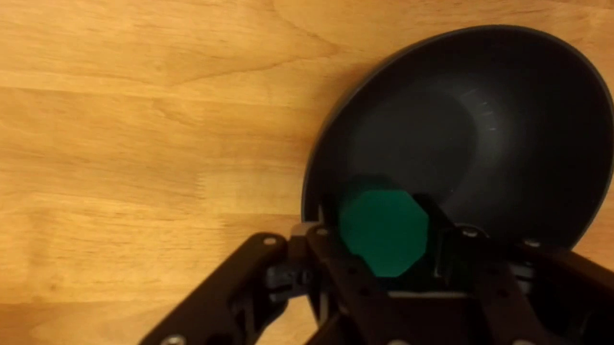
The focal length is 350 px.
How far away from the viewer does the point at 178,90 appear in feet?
0.673

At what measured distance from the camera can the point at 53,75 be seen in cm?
19.3

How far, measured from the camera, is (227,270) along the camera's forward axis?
103mm

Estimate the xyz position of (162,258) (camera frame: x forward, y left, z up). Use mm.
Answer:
(251, 104, -60)

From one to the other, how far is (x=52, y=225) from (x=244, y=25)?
0.179 meters

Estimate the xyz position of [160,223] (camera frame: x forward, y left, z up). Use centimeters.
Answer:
(23.9, 10.1, -3.3)

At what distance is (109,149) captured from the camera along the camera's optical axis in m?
0.214

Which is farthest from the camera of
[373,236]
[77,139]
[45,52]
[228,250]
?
[228,250]

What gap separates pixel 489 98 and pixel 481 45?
58 mm

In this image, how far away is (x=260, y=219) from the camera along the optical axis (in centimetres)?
24.9

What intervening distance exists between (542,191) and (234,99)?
19.7cm

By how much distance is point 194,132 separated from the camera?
0.217 meters

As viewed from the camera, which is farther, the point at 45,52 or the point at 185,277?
the point at 185,277

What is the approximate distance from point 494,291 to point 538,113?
0.160 m

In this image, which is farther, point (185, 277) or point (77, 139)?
point (185, 277)

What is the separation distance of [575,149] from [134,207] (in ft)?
0.884

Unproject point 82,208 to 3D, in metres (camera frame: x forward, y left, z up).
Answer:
(0.227, 0.146, -0.022)

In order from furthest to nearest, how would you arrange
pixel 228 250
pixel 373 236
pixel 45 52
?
pixel 228 250 → pixel 45 52 → pixel 373 236

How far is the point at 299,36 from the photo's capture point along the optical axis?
0.663 feet

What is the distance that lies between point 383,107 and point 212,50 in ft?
0.344

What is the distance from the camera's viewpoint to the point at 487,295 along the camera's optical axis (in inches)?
3.42

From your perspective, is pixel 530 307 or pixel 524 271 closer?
pixel 530 307

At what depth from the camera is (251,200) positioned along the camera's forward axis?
0.792ft
